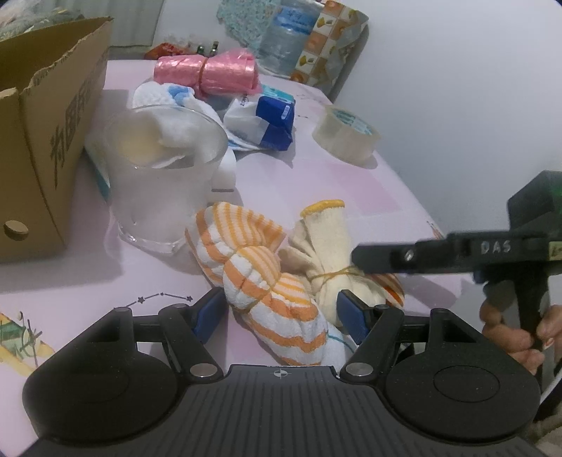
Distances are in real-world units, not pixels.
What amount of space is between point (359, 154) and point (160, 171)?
0.32 meters

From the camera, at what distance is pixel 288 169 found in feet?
0.97

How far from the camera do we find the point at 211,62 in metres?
0.23

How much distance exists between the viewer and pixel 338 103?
1063 millimetres

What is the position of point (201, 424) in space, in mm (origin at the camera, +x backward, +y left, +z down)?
(-42, 17, 40)

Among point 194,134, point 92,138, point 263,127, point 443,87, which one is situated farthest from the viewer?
point 443,87

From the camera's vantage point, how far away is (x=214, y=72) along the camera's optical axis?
23.5 cm

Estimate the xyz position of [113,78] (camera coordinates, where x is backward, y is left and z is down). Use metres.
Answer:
(-0.316, 0.279, -0.255)

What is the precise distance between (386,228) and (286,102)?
7.42 inches

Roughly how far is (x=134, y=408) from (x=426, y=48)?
1055 mm

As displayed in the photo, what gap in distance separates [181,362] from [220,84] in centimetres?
26.6

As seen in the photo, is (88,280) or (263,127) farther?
(263,127)

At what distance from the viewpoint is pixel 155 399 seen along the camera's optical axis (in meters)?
0.05

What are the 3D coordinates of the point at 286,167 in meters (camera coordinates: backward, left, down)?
(-0.298, -0.005, -0.074)

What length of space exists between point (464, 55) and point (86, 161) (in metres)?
0.98

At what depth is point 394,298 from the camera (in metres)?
0.20

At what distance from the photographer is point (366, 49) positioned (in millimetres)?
862

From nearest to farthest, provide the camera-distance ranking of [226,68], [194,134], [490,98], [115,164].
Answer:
1. [115,164]
2. [194,134]
3. [226,68]
4. [490,98]

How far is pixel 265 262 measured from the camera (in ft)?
0.46

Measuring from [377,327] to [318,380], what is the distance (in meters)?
0.04

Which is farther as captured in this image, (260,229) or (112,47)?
(112,47)

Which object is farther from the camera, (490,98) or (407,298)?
(490,98)

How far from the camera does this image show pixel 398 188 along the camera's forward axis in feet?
1.26
